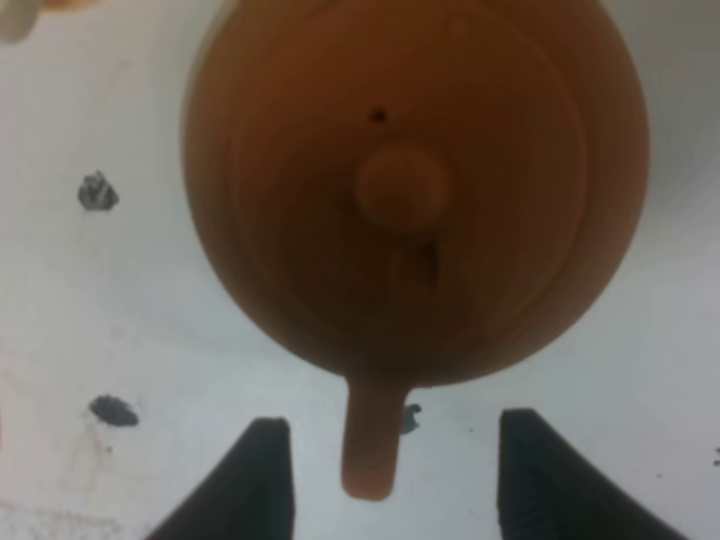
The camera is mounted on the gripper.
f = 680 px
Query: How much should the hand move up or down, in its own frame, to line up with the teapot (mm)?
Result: up 45
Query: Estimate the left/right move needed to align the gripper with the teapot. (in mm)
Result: right 5
